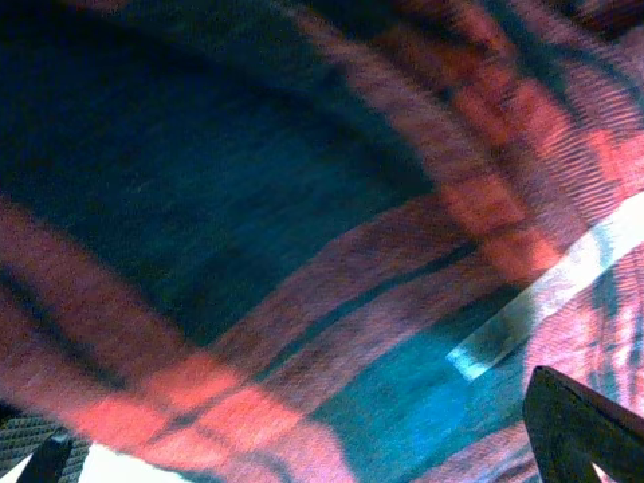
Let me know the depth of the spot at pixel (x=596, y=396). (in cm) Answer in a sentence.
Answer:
Looking through the camera, the spot at pixel (x=596, y=396) is about 8.0 centimeters away.
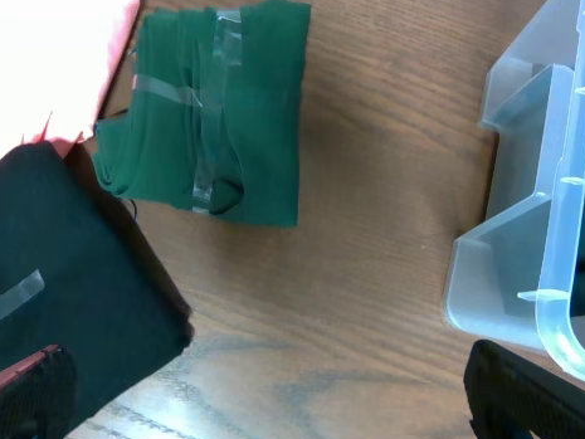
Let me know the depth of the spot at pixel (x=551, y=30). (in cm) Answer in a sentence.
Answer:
Looking through the camera, the spot at pixel (x=551, y=30) is about 27.0 centimeters away.
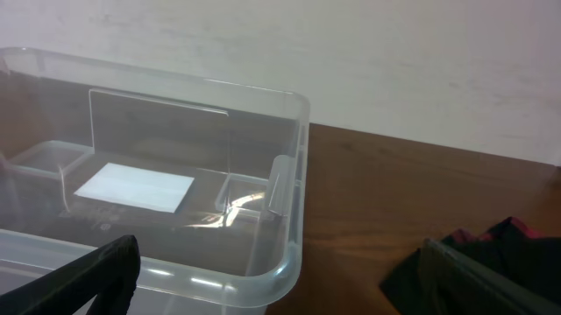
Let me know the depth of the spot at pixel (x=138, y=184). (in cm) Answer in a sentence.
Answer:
Looking through the camera, the spot at pixel (x=138, y=184) is about 35.7 centimeters away.
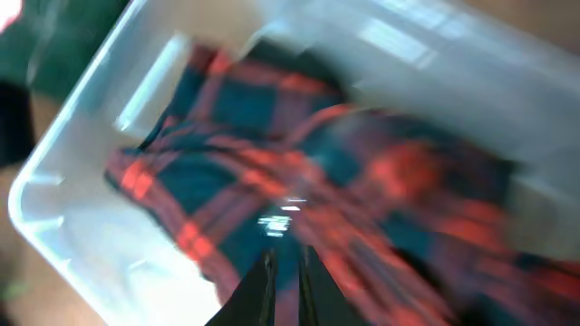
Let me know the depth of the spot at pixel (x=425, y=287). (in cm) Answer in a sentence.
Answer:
Looking through the camera, the spot at pixel (x=425, y=287) is about 19.2 centimeters away.
